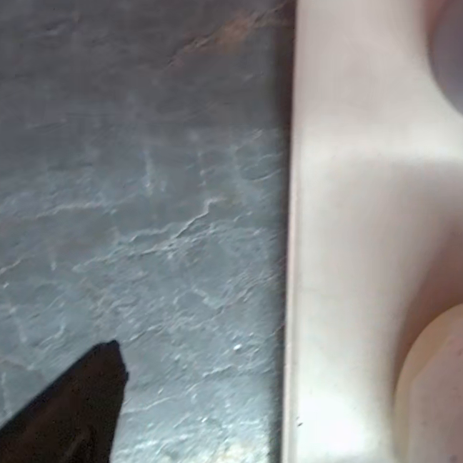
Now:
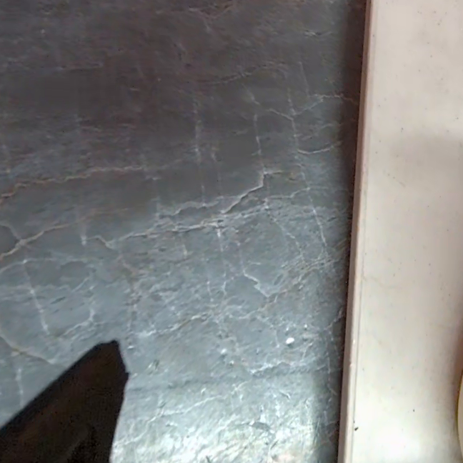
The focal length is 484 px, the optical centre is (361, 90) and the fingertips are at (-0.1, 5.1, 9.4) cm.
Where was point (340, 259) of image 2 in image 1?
[281, 274]
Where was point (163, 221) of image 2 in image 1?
[120, 248]
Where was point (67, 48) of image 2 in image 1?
[35, 108]
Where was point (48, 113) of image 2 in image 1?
[21, 163]
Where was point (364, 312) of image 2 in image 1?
[302, 320]
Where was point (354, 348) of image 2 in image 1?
[293, 352]
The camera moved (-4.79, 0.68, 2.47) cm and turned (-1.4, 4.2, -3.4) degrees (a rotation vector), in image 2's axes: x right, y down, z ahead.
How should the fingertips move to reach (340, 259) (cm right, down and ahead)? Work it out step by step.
In image 1: (281, 274)
Lens distortion: small
Corrected for the turn = (281, 274) rotated by (1.4, -4.2, 3.4) degrees = (234, 257)
Disparity in x = 234 - 340 = -106 px
Pixels from centre = 234 - 361 = -127 px
Depth = (focal length * move right - pixels from centre * move ahead) / disparity = (484 * (-4.79) - (-127) * 2.47) / (-106) = (-2318.36 - (-313.69)) / (-106) = -2004.67 / (-106) = 18.9 cm
Right of the camera ≈ -0.8 cm
Down from the camera ≈ 6.2 cm
Offset = (right, down, depth) - fingertips = (-0.8, 6.2, 18.9) - (-0.1, 5.1, 9.4) = (-0.7, 1.1, 9.5) cm
Between the fingers? no
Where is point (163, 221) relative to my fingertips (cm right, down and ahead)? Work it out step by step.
In image 1: (120, 248)
Lens distortion: small
Corrected for the turn = (120, 248) rotated by (1.4, -4.2, 3.4) degrees = (67, 225)
Disparity in x = 67 - 163 = -96 px
Pixels from centre = 67 - 361 = -294 px
Depth = (focal length * move right - pixels from centre * move ahead) / disparity = (484 * (-4.79) - (-294) * 2.47) / (-96) = (-2318.36 - (-726.18)) / (-96) = -1592.18 / (-96) = 16.6 cm
Right of the camera ≈ -6.8 cm
Down from the camera ≈ 4.2 cm
Offset = (right, down, depth) - fingertips = (-6.8, 4.2, 16.6) - (-0.1, 5.1, 9.4) = (-6.7, -0.9, 7.2) cm
Between the fingers? no
